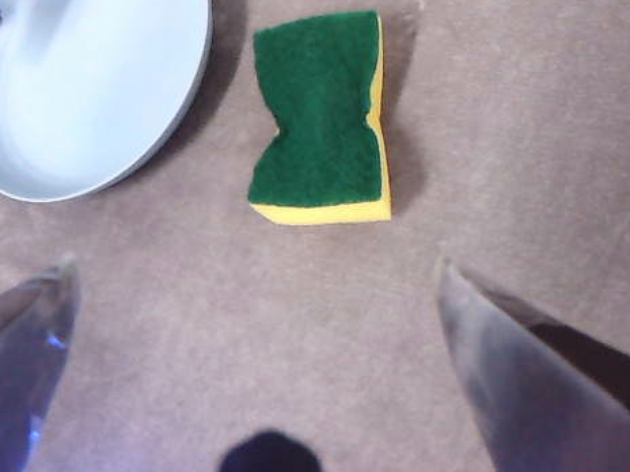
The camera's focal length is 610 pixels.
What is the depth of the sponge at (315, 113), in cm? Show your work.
Actual size ≈ 10.4 cm
Endpoints: (310, 17), (321, 222)
Size in the image = √((321 - 310)² + (222 - 17)²) = 205 px
Depth = focal length · actual size / size in the image = 610 · 10.4 / 205 = 30.9 cm
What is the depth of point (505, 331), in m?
0.099
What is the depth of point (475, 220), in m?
0.286
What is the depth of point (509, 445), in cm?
9.2
